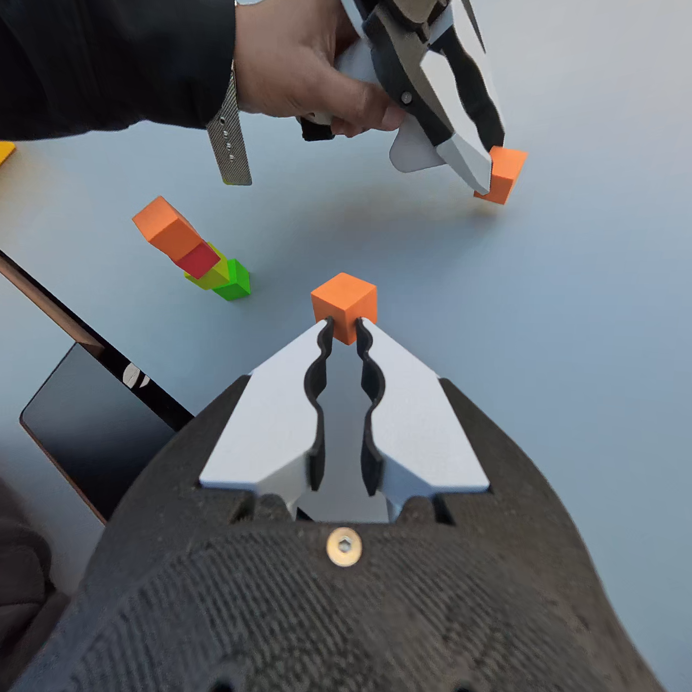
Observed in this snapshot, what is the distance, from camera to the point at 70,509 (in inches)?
10.26

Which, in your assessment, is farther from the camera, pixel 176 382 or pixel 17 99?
pixel 176 382

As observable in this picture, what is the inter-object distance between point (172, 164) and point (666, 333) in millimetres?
495

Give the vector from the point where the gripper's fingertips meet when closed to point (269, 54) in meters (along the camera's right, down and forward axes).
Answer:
(-0.044, -0.153, 0.014)

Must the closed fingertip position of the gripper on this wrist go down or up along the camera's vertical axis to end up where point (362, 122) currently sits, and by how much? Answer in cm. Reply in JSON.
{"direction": "up", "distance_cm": 13.0}

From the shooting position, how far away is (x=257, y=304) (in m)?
0.274

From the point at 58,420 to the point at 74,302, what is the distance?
0.127 metres

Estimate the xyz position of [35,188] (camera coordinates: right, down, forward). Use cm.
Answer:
(-40.9, -20.8, 38.3)

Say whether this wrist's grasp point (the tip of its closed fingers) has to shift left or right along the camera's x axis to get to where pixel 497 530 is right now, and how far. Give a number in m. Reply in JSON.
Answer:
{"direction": "right", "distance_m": 0.029}

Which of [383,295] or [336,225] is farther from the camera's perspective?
[336,225]

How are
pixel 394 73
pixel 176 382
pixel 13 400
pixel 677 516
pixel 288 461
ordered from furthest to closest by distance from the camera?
pixel 13 400
pixel 176 382
pixel 677 516
pixel 394 73
pixel 288 461

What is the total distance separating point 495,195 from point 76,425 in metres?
0.426

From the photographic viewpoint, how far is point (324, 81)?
0.170 m

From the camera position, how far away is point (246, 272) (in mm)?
279

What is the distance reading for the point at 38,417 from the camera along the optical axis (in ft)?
0.959

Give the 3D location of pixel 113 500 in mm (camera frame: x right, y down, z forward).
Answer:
(-204, 135, 254)

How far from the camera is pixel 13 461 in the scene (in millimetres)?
285

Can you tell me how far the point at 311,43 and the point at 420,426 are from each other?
0.218m

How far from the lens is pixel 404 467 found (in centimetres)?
6.7

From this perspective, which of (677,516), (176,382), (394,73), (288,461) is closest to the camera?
(288,461)

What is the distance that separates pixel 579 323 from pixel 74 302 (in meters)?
0.484

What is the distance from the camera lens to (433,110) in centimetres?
16.1

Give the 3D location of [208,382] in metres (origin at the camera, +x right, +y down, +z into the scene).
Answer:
(-0.125, 0.033, 0.264)

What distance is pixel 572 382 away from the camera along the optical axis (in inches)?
8.12

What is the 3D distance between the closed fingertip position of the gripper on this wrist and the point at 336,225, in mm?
161

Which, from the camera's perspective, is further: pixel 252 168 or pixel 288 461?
pixel 252 168

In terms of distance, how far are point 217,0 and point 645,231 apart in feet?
1.053
